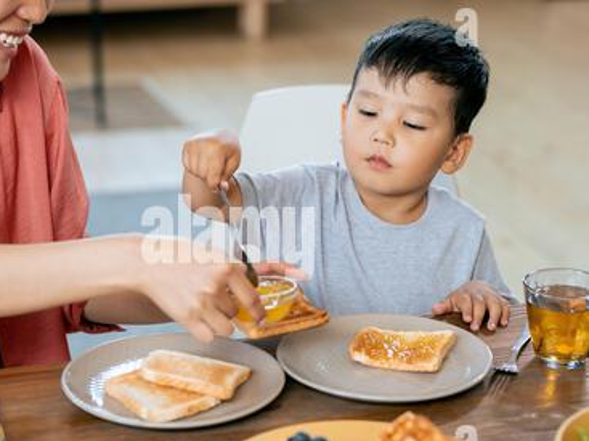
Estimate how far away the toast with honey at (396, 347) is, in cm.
164.2
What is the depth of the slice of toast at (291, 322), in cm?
160.5
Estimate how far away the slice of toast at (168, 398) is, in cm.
149.5
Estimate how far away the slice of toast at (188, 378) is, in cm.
155.6
